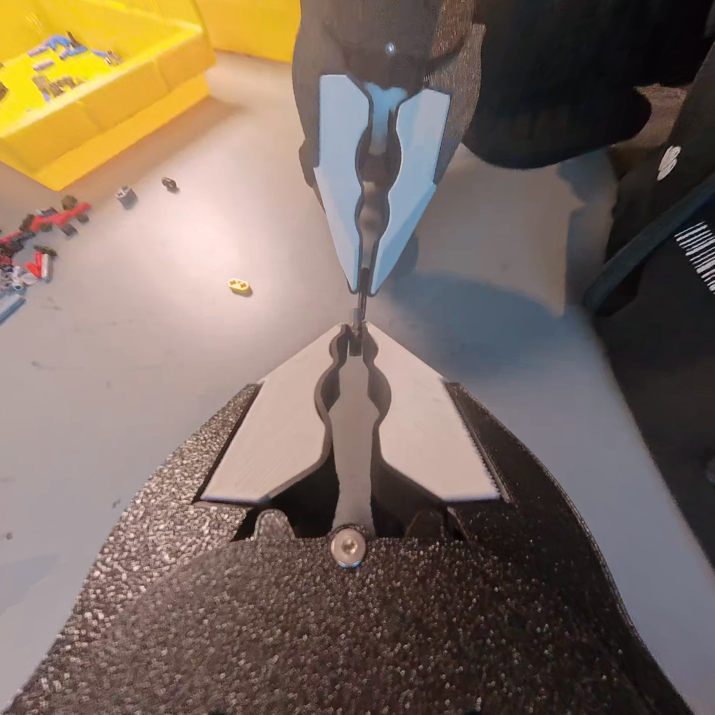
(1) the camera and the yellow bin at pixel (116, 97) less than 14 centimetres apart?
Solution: No.
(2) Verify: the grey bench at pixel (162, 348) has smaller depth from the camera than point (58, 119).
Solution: Yes.
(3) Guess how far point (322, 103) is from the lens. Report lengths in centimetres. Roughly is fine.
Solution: I'd say 15 centimetres.
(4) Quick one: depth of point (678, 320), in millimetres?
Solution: It's 147 millimetres away.
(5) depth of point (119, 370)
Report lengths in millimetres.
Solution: Estimated at 186 millimetres.
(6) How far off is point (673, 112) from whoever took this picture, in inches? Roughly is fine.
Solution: 11 inches or so.
